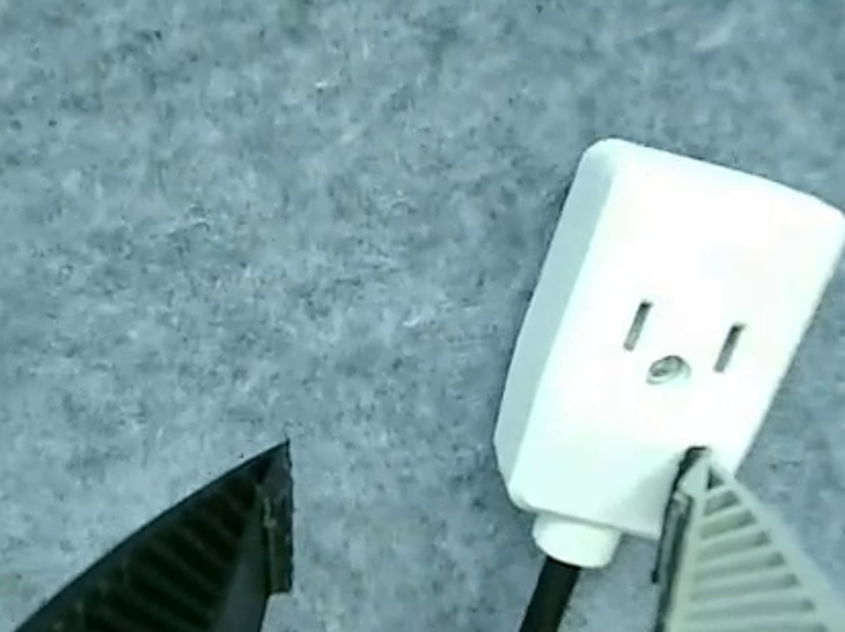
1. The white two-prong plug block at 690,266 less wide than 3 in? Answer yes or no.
yes
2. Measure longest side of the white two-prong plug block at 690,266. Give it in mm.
The longest measurement of the white two-prong plug block at 690,266 is around 58 mm.
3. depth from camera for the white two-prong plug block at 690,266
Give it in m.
From the lens, the white two-prong plug block at 690,266 is about 0.115 m away.
